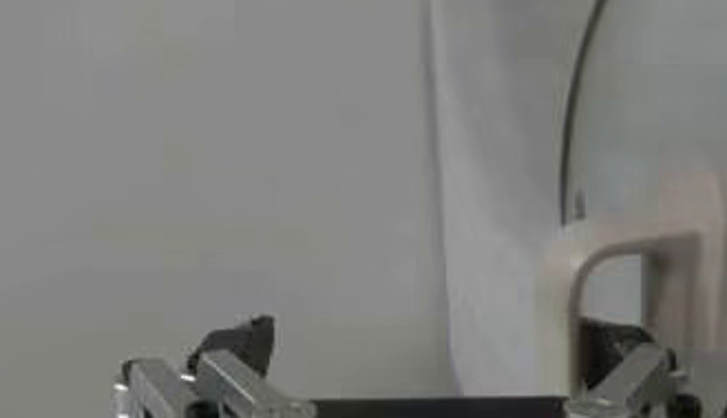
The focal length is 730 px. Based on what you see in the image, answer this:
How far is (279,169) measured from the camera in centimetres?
61.6

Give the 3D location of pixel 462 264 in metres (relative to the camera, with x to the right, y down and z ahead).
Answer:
(0.079, 0.043, 0.577)

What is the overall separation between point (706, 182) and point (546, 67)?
5.61 inches

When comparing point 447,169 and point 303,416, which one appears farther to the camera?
point 447,169

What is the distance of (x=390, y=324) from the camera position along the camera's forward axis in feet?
2.172

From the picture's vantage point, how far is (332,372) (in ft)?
2.176

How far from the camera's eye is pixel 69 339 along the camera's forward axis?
61.8 centimetres

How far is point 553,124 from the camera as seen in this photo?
364mm

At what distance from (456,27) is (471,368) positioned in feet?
0.882

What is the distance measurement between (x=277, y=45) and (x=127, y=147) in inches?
5.80

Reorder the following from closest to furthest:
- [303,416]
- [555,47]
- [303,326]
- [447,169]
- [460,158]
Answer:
[303,416] < [555,47] < [460,158] < [447,169] < [303,326]

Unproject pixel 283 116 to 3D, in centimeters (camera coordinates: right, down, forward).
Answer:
(-6.6, -7.8, 60.8)

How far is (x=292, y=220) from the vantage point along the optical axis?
628 mm

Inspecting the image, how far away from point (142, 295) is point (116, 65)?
0.191m

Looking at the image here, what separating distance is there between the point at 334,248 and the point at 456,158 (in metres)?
0.143

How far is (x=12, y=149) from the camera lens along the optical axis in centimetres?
57.9

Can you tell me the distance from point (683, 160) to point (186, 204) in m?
0.442

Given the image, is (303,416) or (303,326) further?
(303,326)

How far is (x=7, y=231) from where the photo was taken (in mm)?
591

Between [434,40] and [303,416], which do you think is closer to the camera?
[303,416]

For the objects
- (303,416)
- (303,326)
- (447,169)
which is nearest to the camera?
(303,416)

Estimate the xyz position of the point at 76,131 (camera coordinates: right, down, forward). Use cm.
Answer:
(-23.0, -6.2, 58.4)

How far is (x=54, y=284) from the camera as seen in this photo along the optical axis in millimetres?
606
